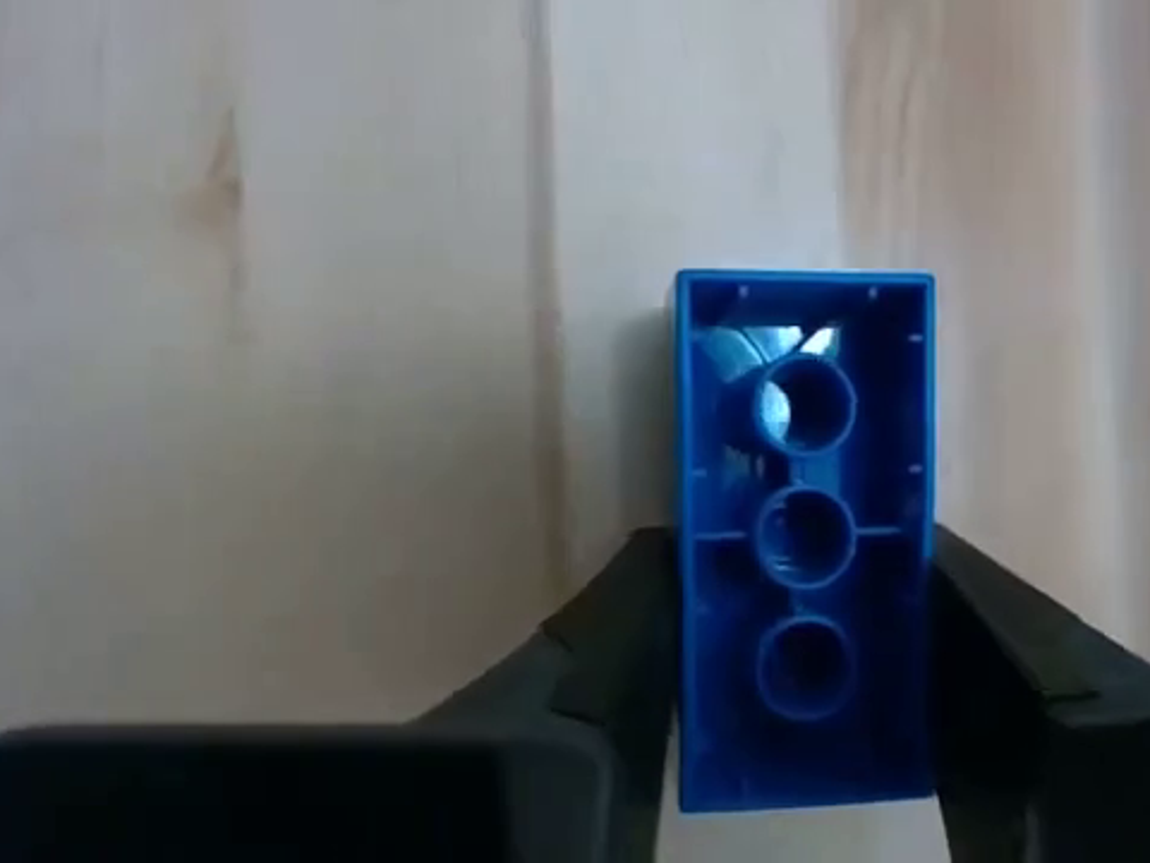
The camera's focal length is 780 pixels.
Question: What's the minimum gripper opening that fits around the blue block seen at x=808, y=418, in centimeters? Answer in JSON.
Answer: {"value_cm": 3.0}

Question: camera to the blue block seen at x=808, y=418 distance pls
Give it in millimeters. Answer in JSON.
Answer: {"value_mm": 95}

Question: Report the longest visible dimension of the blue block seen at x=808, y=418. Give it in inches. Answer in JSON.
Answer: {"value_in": 2.4}

